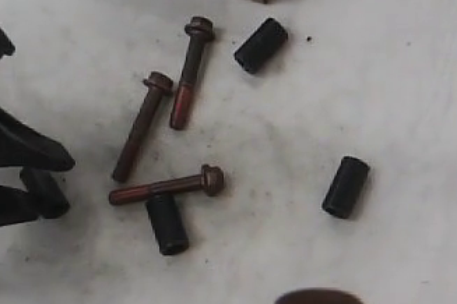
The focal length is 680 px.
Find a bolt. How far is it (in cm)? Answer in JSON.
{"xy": [158, 85], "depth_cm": 43.4}
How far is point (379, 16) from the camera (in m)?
0.438
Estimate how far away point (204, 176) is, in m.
0.411
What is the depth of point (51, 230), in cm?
43.6
